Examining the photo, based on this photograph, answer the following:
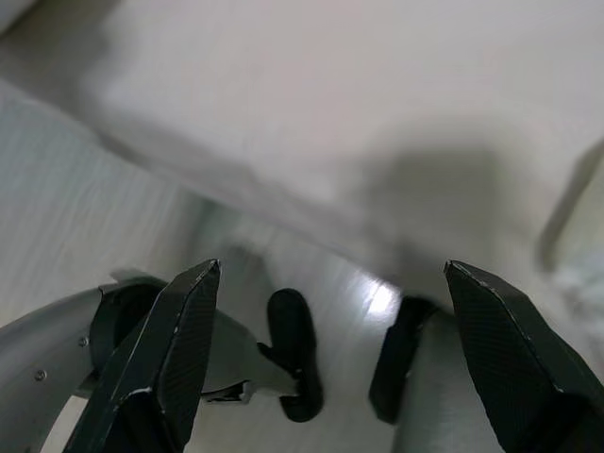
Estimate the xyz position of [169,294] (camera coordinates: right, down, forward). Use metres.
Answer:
(-0.030, 0.017, 0.087)

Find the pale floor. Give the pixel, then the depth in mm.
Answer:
[86,209], 718 mm

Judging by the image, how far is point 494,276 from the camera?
0.095 m

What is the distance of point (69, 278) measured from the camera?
0.719 m

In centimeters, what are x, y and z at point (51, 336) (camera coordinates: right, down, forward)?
(-16.2, 7.5, 24.5)

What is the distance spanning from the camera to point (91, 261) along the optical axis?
0.707 meters

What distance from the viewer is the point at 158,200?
2.217 feet

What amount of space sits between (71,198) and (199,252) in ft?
0.970

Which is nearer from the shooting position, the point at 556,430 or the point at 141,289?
the point at 556,430

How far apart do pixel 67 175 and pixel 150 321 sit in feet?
2.604

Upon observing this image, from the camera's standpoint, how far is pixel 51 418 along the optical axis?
0.778ft

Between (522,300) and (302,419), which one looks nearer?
(522,300)

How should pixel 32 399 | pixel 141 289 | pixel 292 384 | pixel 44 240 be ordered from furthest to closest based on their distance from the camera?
pixel 44 240 → pixel 292 384 → pixel 141 289 → pixel 32 399

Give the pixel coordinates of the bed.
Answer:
(330,105)

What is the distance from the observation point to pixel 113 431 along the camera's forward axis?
6.0 centimetres

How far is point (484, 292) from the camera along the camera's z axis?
9.0 cm

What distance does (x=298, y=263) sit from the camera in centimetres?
61.7

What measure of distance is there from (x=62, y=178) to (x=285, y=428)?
0.625 m

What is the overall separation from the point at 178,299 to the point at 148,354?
1.5 centimetres
